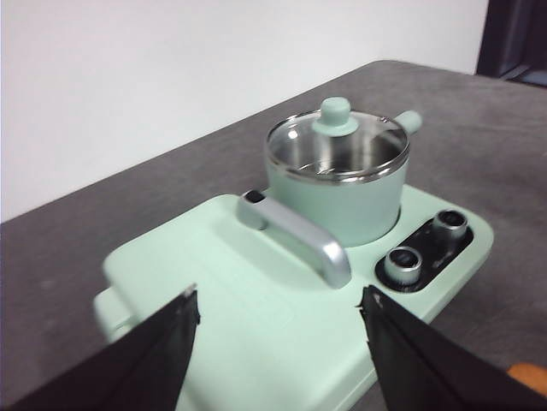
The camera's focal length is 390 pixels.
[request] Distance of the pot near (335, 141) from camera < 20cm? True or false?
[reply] false
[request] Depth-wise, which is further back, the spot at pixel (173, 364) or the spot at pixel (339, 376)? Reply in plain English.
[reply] Between the spot at pixel (173, 364) and the spot at pixel (339, 376), the object deeper in the scene is the spot at pixel (339, 376).
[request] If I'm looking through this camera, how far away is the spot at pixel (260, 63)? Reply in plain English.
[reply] By my estimate, the spot at pixel (260, 63) is 83.0cm from the camera.
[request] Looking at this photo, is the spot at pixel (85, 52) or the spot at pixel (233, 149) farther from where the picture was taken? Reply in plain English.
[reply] Comparing the spot at pixel (233, 149) and the spot at pixel (85, 52), the more distant object is the spot at pixel (233, 149).
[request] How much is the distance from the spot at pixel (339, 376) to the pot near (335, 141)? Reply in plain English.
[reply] The Euclidean distance from the spot at pixel (339, 376) to the pot near (335, 141) measures 24.0cm.
